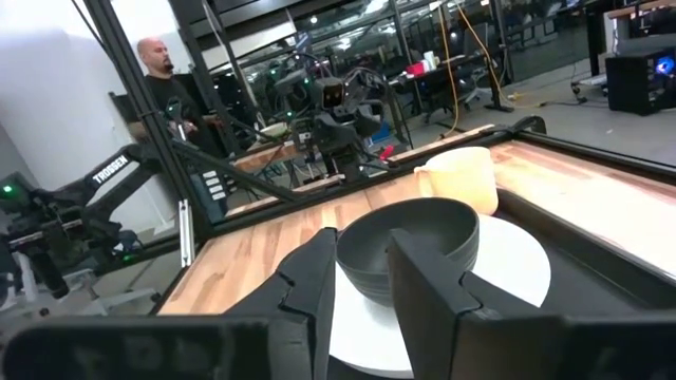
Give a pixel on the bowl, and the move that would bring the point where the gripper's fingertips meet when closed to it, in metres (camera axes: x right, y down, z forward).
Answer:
(365, 245), offset (0.025, 0.049, 0.296)

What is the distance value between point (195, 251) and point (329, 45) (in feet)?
14.866

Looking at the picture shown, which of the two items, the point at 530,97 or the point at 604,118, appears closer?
the point at 604,118

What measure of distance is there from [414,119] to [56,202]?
4568 millimetres

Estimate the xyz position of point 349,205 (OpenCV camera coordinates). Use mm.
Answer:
(27, 36, 709)

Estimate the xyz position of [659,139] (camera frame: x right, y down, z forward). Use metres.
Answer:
(2.150, -0.318, 2.253)

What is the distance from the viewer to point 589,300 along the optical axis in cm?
29.5

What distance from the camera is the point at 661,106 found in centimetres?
267.3

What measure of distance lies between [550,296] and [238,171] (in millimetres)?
637

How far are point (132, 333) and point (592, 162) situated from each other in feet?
2.161

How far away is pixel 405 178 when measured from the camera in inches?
29.53

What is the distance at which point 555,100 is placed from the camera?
3780 millimetres

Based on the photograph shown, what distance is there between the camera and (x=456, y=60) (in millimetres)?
4246

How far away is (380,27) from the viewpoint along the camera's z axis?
185.77 inches

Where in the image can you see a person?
(164,78)

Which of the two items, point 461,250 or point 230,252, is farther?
point 230,252

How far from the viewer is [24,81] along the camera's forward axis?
142.79 inches

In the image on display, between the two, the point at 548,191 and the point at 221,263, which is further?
the point at 221,263

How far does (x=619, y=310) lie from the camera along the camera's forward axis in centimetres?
27.7
